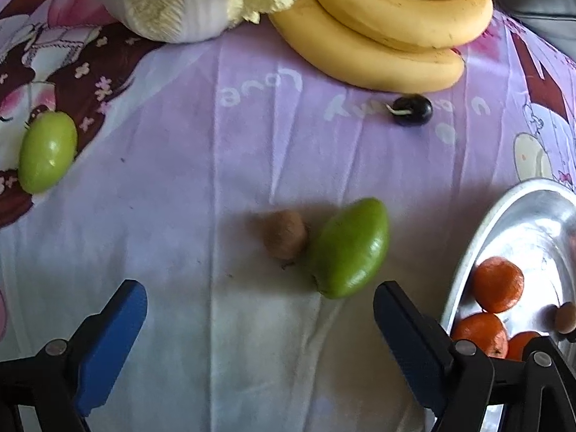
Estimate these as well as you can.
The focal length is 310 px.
- From the viewpoint of someone looking out from the camera, is the dark cherry at (409, 109) on their right or left?
A. right B. left
- A. right
- After a horizontal flip of the image, would the small brown fruit at (283, 227) sit on the left side of the dark cherry at (409, 109)?
A. no B. yes
- A. no
- After a quarter turn clockwise of the image, which of the green mango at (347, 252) or the dark cherry at (409, 109) lies closer to the right edge?
A. the dark cherry B. the green mango
- A. the dark cherry
